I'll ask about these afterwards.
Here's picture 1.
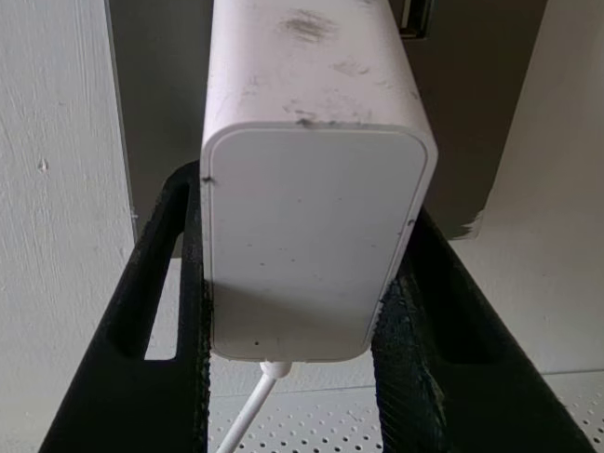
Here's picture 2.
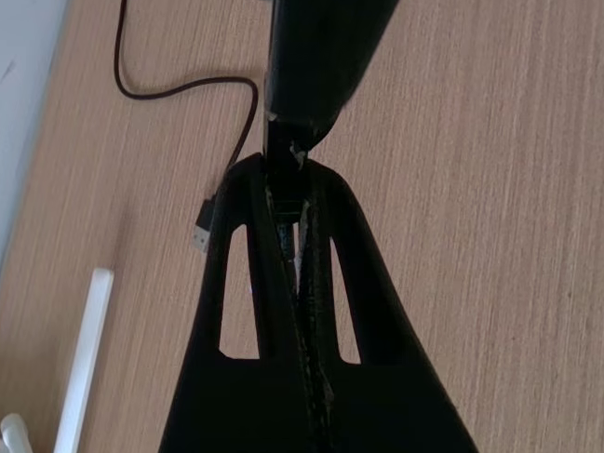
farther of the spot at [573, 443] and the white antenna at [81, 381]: The white antenna at [81, 381]
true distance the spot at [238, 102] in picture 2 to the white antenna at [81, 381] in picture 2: 20 cm
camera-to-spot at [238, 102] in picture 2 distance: 37 cm
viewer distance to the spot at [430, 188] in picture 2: 30 cm
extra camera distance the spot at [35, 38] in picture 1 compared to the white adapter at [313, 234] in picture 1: 3 cm
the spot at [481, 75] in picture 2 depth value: 30 cm
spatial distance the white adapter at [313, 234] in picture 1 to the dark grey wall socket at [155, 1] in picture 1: 6 cm
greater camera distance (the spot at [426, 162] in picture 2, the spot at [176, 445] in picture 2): The spot at [426, 162] in picture 2
